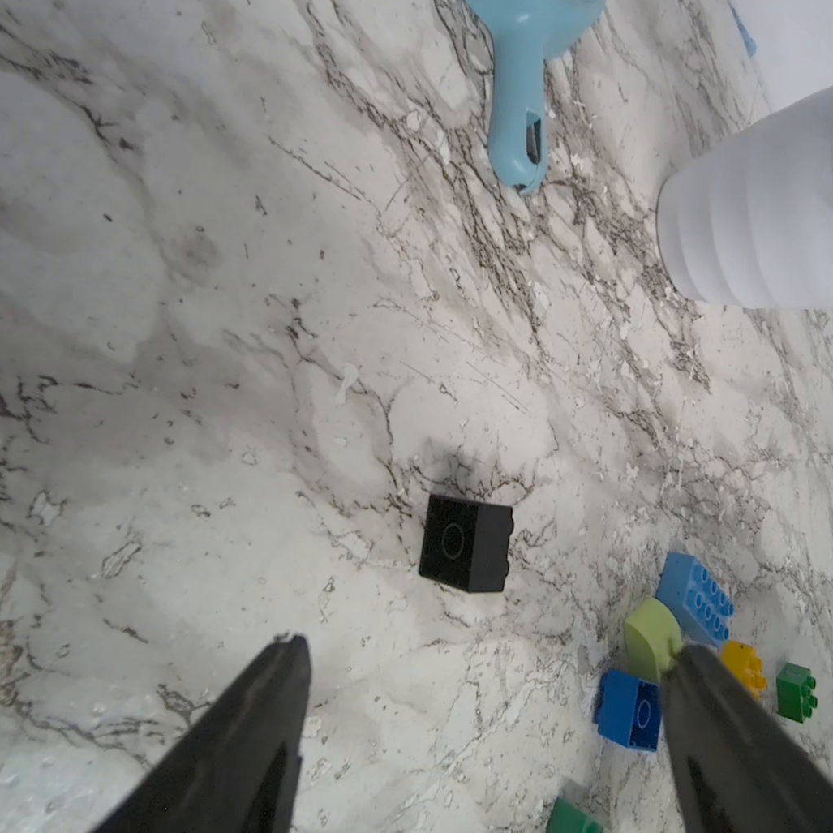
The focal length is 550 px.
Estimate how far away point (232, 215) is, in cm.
18.6
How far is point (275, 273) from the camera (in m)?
0.195
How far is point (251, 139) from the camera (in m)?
0.192
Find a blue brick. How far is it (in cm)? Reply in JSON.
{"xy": [693, 594], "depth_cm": 34.7}
